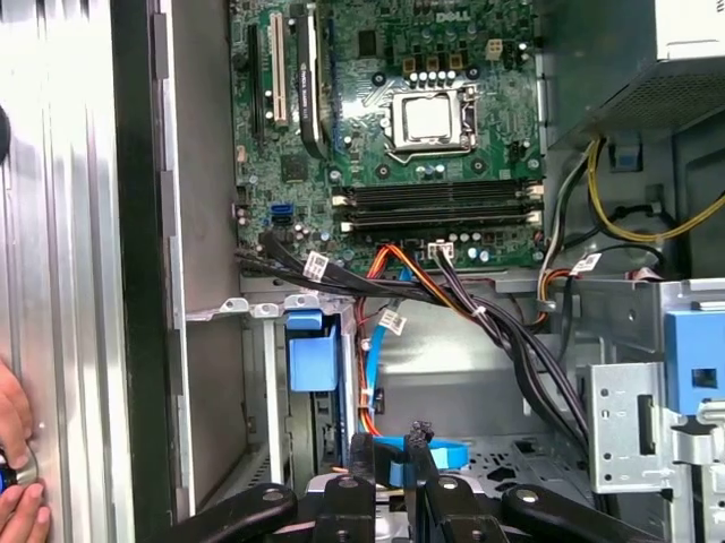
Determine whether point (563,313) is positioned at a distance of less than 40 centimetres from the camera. yes
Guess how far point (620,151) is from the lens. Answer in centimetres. around 36 centimetres
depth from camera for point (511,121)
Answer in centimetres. around 35 centimetres
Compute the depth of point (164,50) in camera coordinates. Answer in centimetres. around 21 centimetres
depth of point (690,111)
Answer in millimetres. around 287 millimetres
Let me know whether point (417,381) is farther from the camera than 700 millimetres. no
